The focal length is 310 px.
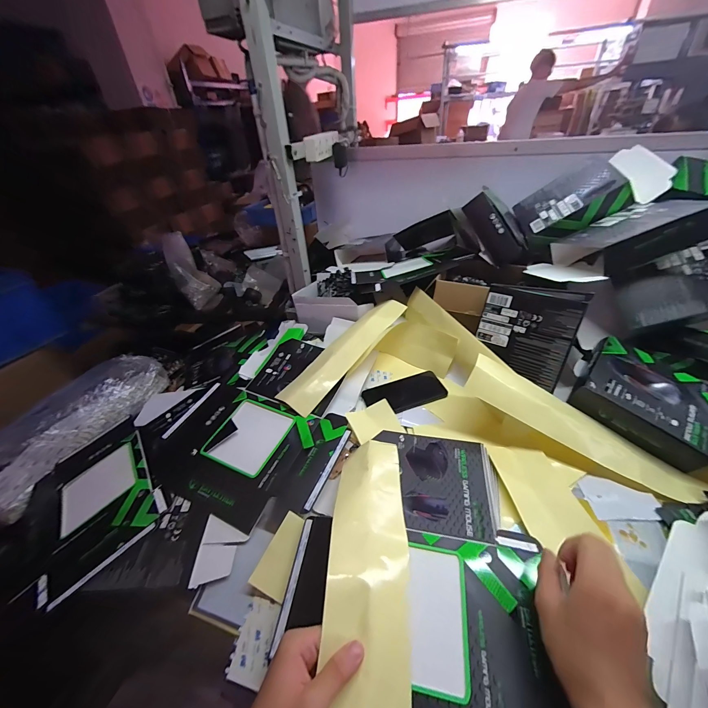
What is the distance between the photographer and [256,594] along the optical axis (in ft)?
1.311

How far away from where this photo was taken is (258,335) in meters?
0.832

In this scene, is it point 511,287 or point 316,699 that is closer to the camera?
point 316,699

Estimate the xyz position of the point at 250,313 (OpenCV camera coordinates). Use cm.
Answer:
(-32.6, -12.9, 97.8)

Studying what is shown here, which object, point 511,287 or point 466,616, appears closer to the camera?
point 466,616

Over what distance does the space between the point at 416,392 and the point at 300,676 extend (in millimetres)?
456

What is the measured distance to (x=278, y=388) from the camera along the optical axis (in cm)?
63.1

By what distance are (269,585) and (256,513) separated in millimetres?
92

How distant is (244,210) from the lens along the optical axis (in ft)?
4.279

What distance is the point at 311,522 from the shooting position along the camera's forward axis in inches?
17.05

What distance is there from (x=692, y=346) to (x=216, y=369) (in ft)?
3.230

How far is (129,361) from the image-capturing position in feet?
2.375

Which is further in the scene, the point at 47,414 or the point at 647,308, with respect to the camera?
the point at 47,414

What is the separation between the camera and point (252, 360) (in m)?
0.712

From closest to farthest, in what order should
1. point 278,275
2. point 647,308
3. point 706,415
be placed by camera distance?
point 706,415, point 647,308, point 278,275

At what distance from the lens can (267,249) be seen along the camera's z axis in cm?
117.7

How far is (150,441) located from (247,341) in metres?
0.323

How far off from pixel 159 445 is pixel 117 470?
0.097 m

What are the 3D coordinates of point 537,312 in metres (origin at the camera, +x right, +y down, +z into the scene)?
(0.326, -0.074, 0.552)

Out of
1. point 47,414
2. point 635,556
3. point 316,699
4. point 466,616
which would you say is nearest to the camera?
point 316,699

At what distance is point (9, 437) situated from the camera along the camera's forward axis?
0.601 metres

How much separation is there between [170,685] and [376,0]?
2.998 m

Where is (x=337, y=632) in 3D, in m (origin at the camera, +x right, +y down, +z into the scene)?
(-0.016, 0.270, 0.302)
